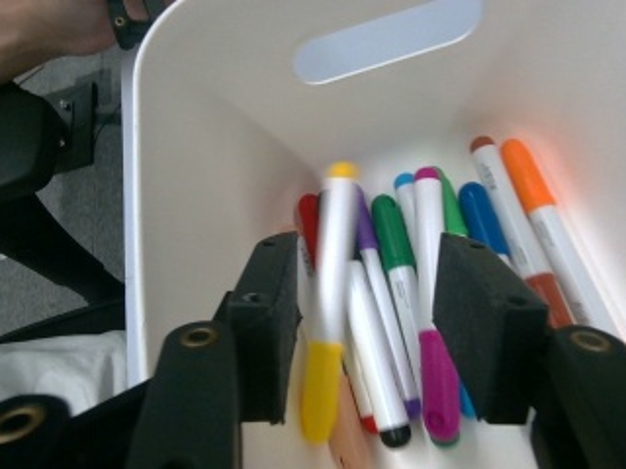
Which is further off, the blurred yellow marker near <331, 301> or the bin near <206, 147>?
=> The more distant is the blurred yellow marker.
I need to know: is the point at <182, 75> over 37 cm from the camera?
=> No
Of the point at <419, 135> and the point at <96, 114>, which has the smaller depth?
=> The point at <419, 135> is closer to the camera.
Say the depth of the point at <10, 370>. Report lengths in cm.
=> 36.4 cm.
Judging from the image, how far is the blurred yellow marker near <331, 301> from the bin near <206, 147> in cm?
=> About 9.9 cm, straight-line.
